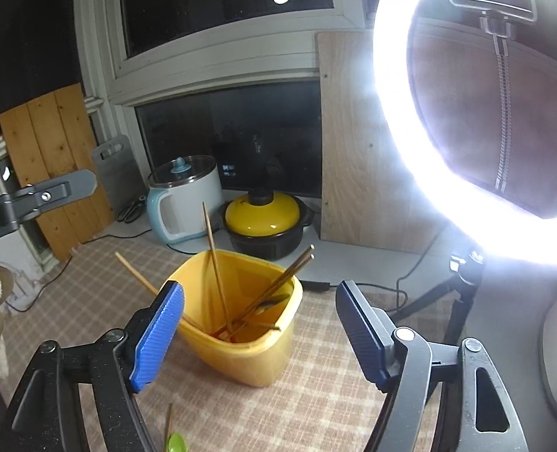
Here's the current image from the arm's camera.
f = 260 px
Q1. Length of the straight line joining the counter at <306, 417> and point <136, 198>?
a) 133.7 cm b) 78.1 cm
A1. b

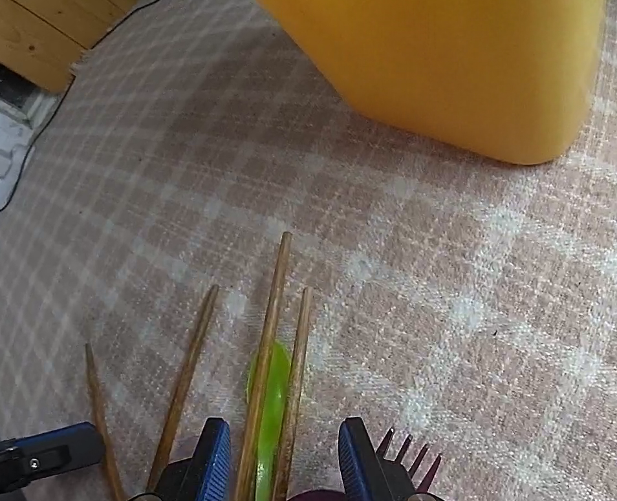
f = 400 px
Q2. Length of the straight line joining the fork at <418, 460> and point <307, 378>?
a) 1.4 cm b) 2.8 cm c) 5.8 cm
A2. c

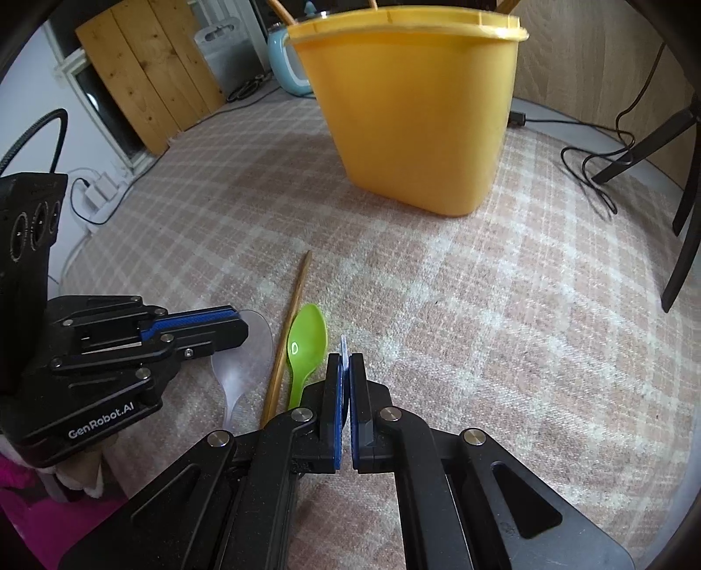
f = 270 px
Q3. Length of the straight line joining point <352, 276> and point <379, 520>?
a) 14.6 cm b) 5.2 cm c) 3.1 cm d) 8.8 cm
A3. a

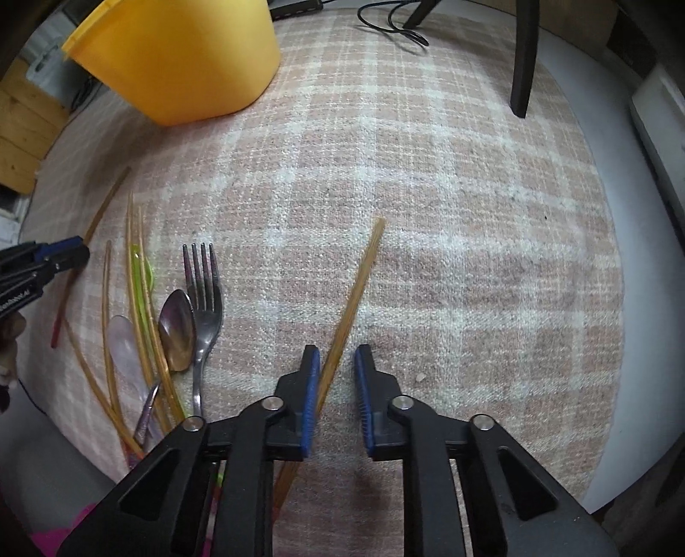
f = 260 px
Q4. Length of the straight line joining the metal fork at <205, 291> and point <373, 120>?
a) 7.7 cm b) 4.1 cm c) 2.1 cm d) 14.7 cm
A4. d

